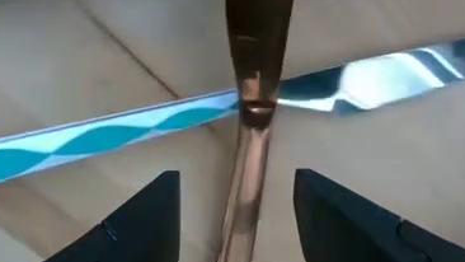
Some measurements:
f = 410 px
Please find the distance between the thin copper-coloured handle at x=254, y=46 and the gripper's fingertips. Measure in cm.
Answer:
4
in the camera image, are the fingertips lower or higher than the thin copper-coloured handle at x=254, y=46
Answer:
lower
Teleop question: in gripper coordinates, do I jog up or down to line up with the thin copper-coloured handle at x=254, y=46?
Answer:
up
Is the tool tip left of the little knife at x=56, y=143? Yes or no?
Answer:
no
